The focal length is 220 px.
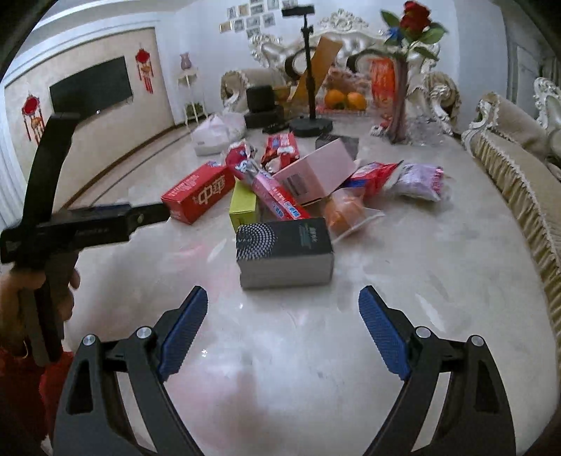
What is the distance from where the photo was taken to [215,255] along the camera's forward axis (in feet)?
0.68

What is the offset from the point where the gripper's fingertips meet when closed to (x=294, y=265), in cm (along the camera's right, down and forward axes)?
(0.6, -1.2, 2.2)

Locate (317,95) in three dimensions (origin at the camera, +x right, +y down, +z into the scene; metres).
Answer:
(0.121, -0.494, 0.675)

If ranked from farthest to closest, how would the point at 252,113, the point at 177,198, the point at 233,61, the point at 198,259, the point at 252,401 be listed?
the point at 233,61
the point at 252,113
the point at 177,198
the point at 198,259
the point at 252,401

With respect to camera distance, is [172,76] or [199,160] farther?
[172,76]

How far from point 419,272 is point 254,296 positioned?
0.15 metres

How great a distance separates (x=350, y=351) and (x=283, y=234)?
0.10 meters

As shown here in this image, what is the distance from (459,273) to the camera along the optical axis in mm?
155

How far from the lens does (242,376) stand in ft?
0.39

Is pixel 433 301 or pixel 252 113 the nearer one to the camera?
pixel 433 301

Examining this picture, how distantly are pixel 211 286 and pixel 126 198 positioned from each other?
1.033 feet

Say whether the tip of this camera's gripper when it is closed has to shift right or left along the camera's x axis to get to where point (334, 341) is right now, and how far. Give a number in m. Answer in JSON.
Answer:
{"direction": "right", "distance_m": 0.034}

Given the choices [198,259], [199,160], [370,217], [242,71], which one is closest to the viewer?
[370,217]

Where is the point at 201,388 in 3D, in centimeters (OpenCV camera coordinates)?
(-5.8, 11.1, 11.2)

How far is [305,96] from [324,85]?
12.5 cm

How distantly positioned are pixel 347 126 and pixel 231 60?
2933 millimetres

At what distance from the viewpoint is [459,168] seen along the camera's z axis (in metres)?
0.31

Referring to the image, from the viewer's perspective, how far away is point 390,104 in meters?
0.51

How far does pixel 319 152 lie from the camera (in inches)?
8.17

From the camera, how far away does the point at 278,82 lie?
1552mm

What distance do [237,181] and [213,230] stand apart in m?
0.07

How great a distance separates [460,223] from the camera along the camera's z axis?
20.4 centimetres

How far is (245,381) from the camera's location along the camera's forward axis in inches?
4.62

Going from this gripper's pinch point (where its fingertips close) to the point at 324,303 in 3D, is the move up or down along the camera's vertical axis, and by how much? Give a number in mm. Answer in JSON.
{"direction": "down", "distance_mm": 21}

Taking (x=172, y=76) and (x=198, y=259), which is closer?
(x=198, y=259)

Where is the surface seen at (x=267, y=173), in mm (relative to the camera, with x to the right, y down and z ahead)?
(-19, -61, 226)

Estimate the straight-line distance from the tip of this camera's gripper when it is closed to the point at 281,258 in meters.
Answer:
0.03
